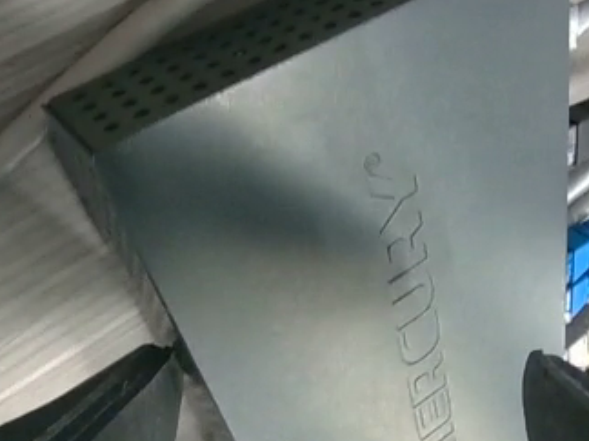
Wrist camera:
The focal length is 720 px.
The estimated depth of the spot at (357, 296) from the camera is 5.9 inches.
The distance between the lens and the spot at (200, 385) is 5.7 inches.
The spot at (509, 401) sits 7.9 inches from the camera.
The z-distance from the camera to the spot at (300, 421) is 6.2 inches.
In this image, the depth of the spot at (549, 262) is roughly 7.1 inches.
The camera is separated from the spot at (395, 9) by 4.9 inches.
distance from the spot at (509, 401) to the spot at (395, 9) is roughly 5.0 inches
